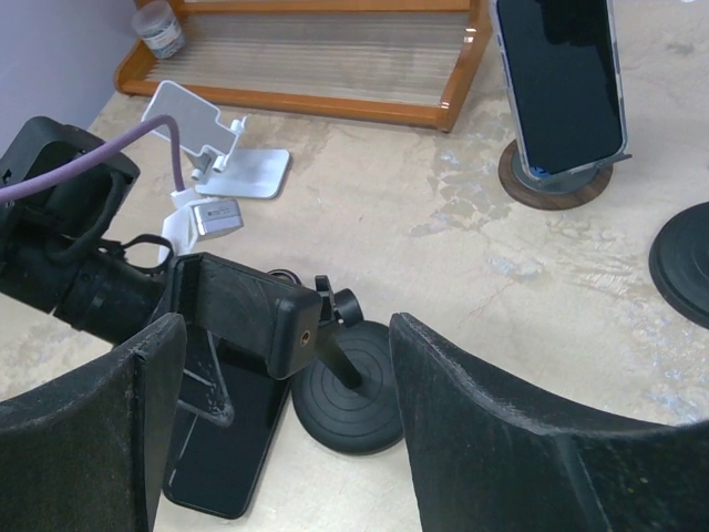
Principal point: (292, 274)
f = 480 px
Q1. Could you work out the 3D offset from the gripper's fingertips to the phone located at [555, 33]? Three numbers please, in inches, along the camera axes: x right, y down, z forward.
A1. [7.4, -7.3, 7.4]

